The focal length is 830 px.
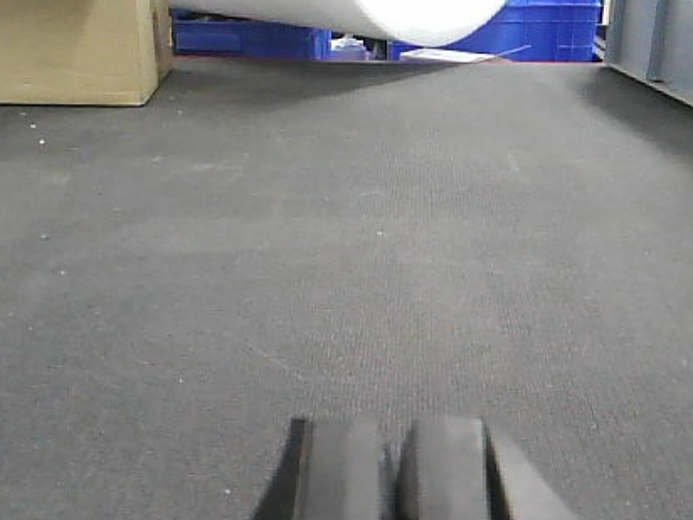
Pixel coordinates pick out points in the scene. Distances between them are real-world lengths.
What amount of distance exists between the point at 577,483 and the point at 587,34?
1.35 metres

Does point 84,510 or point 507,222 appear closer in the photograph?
point 84,510

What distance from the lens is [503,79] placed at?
1.15 m

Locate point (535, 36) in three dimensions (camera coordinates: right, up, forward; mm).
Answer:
(355, 420, 1544)

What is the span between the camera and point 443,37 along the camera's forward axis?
120.2cm

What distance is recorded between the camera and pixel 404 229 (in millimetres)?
634

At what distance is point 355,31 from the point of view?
113.8 centimetres

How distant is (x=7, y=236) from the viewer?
623mm

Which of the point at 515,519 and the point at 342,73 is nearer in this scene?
the point at 515,519

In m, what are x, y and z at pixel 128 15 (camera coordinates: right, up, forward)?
(-0.249, 0.281, 0.971)

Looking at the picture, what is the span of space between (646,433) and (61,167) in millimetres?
586

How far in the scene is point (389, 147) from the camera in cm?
84.8

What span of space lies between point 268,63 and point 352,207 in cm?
67.1

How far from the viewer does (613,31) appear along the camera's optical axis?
117.4cm

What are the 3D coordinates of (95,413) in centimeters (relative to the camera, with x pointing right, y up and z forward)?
(-12.0, -7.4, 40.9)

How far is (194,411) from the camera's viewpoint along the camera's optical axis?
408 millimetres

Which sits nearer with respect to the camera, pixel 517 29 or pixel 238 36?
pixel 238 36

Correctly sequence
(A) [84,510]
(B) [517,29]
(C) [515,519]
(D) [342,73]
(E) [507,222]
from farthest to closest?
(B) [517,29], (D) [342,73], (E) [507,222], (A) [84,510], (C) [515,519]

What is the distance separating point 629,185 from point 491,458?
0.68 metres

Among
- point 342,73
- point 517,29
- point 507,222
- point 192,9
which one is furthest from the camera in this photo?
point 517,29

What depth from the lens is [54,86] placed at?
1.00 meters

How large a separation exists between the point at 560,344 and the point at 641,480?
0.12 m

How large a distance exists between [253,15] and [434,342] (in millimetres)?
918
